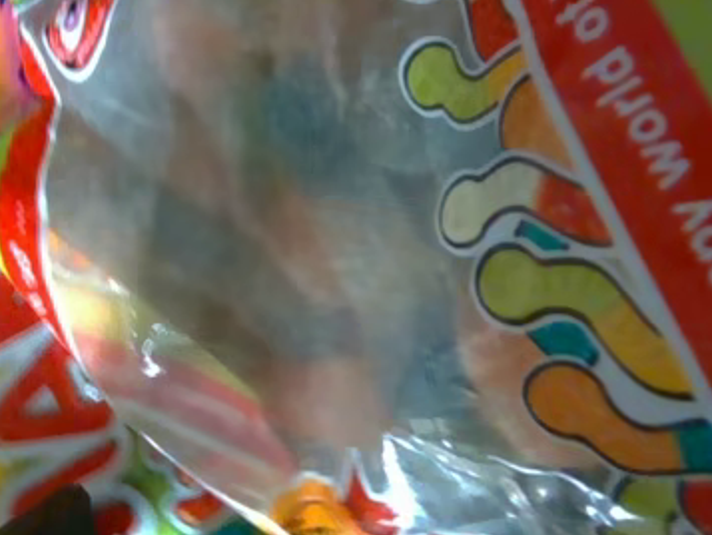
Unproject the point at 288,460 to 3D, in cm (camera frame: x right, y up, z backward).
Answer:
(-0.8, -2.3, -7.6)

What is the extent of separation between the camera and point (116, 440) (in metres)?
0.10

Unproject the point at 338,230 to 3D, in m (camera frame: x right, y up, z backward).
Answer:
(-0.002, 0.004, -0.070)

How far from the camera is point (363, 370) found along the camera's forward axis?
7.1cm

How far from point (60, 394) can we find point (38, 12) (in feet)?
0.19

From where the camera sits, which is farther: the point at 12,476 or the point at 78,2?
the point at 12,476

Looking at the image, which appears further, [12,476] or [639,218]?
[12,476]

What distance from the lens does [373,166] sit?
0.07 metres

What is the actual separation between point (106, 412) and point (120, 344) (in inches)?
1.02

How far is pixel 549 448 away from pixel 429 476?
1.3 cm

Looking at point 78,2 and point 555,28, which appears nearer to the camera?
point 555,28

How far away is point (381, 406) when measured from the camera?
0.07m

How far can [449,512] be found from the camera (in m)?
0.07

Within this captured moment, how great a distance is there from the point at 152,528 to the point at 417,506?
4.7 centimetres

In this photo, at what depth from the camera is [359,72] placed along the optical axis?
2.63 inches

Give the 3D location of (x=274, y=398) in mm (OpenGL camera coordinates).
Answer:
(-10, -15, -75)

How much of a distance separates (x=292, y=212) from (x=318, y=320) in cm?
1.2

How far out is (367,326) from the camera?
70 mm

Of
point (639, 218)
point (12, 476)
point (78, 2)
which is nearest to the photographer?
point (639, 218)

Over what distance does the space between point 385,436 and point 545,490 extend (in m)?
0.02

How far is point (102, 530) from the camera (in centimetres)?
9.3

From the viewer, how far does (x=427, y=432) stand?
68 mm

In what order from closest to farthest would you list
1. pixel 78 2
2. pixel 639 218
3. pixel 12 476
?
pixel 639 218
pixel 78 2
pixel 12 476
